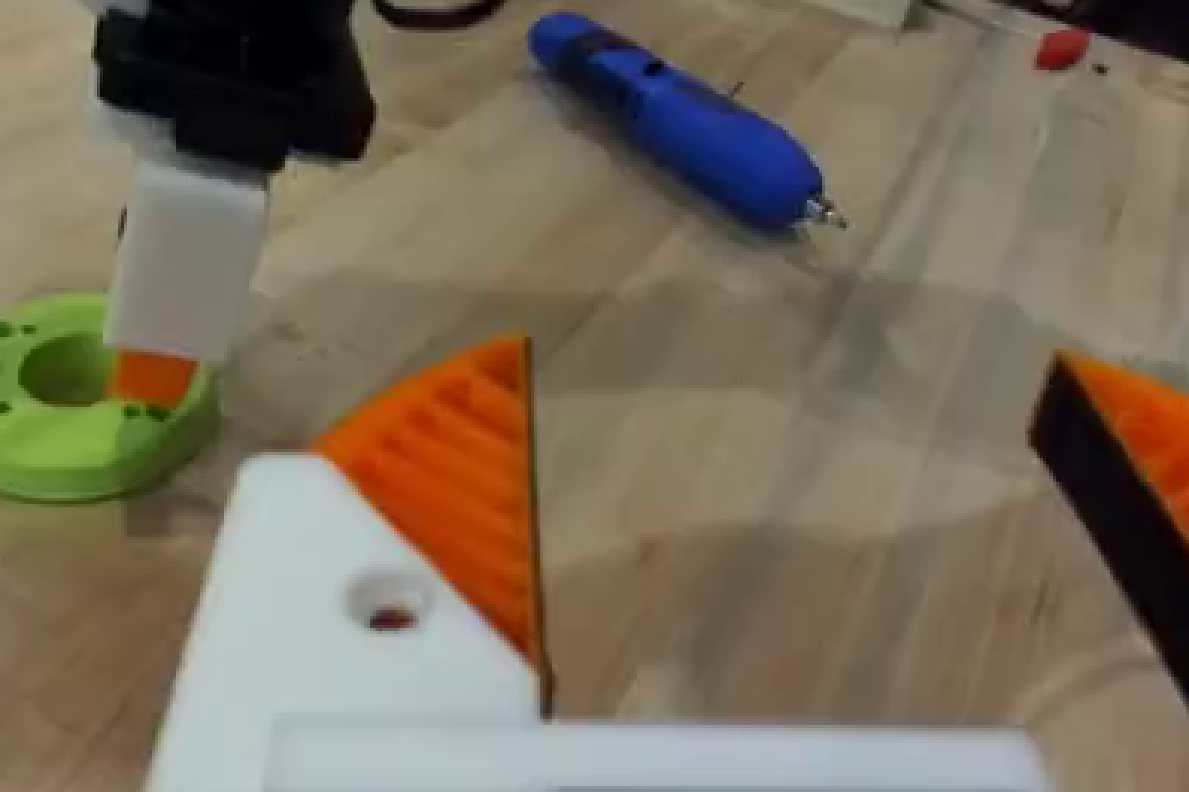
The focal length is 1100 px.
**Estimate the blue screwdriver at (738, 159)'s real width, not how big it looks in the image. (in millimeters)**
43

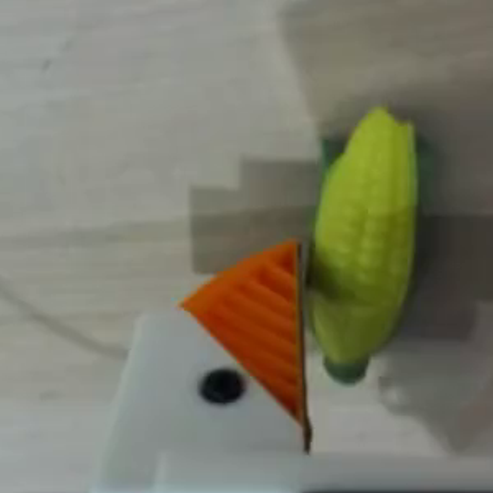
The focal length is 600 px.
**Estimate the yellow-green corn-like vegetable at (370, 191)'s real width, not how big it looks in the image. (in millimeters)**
31

